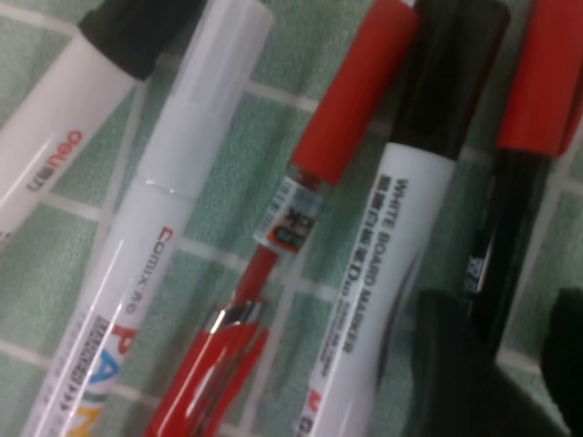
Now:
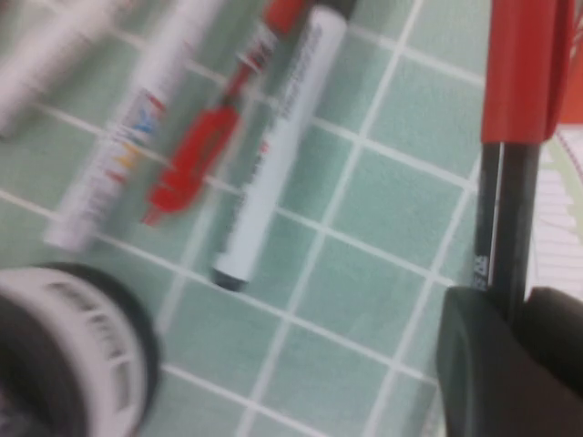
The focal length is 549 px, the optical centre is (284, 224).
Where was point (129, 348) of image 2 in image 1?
out of view
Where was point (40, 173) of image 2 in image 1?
out of view
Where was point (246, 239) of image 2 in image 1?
out of view
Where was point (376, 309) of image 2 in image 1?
out of view
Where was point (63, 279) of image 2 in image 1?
out of view
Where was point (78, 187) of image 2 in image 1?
out of view
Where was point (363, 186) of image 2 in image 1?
hidden
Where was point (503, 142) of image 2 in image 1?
moved
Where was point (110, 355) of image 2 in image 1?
out of view
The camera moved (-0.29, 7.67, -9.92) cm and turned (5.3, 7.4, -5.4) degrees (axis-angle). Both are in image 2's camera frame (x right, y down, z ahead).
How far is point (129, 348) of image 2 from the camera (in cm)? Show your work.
In image 1: out of view, so can't triangulate
Depth by eye ≈ 20.5 cm
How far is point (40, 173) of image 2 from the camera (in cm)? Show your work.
In image 1: out of view, so can't triangulate
Depth by eye ≈ 23.6 cm
